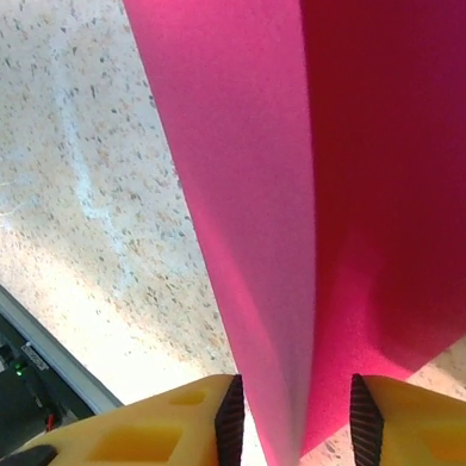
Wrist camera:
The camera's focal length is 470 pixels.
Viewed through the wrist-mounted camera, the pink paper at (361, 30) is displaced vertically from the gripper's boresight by 6.7 centimeters up.
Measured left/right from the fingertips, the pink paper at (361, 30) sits 0.9 centimeters right.
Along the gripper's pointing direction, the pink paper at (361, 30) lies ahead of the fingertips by 0.5 centimeters.
